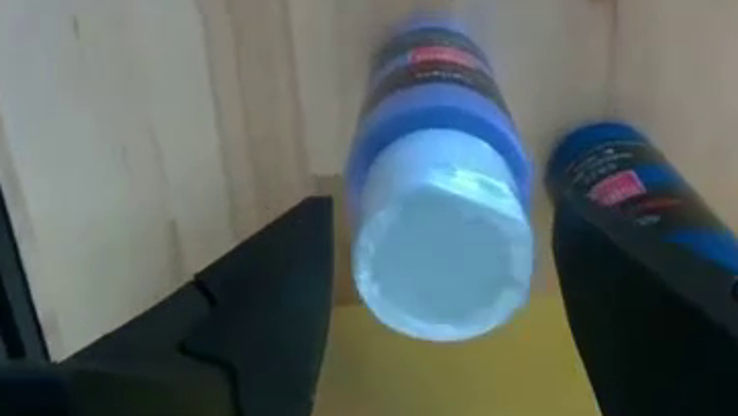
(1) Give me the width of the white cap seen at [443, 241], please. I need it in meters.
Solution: Maybe 0.025 m.
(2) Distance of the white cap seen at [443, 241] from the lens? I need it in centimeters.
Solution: Close to 9.3 cm.
